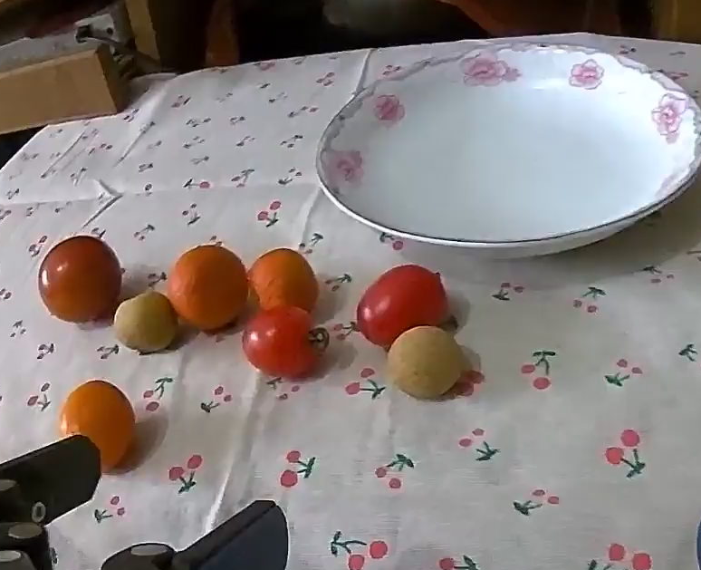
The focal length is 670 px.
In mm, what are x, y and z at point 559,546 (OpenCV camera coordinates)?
(61, 78, 183)

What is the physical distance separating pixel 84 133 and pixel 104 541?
35.9 cm

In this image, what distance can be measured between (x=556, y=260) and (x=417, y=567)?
14.6 cm

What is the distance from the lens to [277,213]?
1.144 ft

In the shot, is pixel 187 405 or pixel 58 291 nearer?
pixel 187 405

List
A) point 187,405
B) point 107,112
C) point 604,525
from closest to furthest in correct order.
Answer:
1. point 604,525
2. point 187,405
3. point 107,112

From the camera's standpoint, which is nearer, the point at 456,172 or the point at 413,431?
the point at 413,431

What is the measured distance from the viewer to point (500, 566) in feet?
0.60

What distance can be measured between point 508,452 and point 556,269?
9.2 cm

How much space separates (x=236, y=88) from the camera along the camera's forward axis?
47.9 centimetres

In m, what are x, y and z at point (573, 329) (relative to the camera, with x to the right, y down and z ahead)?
(0.085, 0.017, 0.246)

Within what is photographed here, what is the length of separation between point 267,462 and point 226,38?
15.93 inches

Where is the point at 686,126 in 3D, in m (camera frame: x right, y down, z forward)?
(0.154, -0.078, 0.282)

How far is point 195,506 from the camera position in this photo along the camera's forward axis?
9.01 inches

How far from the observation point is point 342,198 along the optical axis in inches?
11.64

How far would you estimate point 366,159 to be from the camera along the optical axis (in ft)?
1.10

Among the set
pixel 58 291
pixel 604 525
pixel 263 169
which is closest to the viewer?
pixel 604 525

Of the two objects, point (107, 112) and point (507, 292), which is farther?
point (107, 112)

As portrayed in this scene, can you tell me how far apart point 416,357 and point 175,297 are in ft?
0.37

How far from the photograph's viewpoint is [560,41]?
421mm

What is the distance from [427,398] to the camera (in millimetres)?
236

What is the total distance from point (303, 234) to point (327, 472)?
0.449 feet

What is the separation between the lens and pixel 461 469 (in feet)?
0.70
